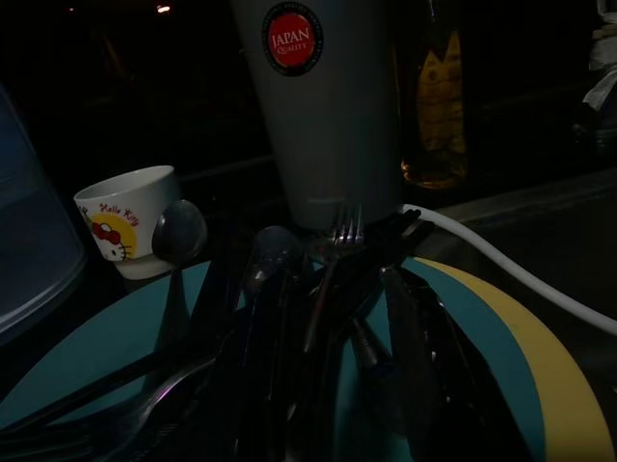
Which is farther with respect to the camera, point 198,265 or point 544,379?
point 198,265

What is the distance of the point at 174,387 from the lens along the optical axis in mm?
165

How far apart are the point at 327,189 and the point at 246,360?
259mm

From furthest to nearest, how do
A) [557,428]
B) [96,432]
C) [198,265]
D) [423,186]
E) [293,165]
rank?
[423,186]
[293,165]
[198,265]
[96,432]
[557,428]

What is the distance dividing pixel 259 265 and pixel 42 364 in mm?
119

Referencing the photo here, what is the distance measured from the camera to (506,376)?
0.14 meters

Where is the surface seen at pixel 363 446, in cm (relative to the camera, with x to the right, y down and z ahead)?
(2.1, 7.8, 13.8)

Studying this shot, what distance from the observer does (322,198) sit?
1.076 ft

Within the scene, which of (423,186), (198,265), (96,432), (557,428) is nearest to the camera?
(557,428)

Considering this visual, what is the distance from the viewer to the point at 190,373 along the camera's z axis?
0.17 m

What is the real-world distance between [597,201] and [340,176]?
9.41 inches

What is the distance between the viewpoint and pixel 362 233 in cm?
25.5

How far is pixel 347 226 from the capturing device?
10.26 inches

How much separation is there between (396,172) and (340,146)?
0.06m

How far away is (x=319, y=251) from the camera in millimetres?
242

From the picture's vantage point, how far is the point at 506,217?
354 mm

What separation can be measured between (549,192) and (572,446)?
11.98 inches

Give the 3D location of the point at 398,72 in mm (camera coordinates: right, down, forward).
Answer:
(83, -138, 345)

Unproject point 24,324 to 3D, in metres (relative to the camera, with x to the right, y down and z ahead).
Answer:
(-0.214, 0.074, 0.299)

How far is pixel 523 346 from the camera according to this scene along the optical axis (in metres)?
0.15

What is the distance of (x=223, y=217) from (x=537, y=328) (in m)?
0.34

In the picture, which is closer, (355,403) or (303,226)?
(355,403)
